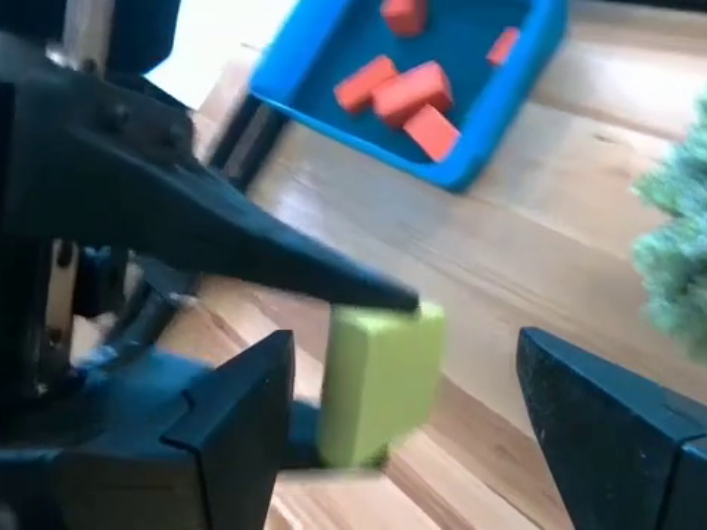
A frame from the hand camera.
(1) Tell me the distance from the camera to the blue bin at x=532, y=59. Tell me briefly.
Solution: Depth: 35.9cm.
(2) Which has more distance from the camera: the surface at x=495, y=96 or the surface at x=634, y=435? Tell me briefly.
Solution: the surface at x=495, y=96
(3) How far from the camera would you say the surface at x=3, y=202 is? Tell me briefly.
Solution: Roughly 9.5cm from the viewpoint.
(4) Tell me the distance from the camera to the surface at x=248, y=371. Answer in a sentence.
Solution: It's about 8.3cm away.
(5) Say which is nearer to the lens: the surface at x=267, y=124 or the surface at x=647, y=256. Tell me briefly.
Solution: Going with the surface at x=647, y=256.
(6) Camera distance of the surface at x=379, y=296? Tell me briefly.
Solution: Depth: 10.0cm.
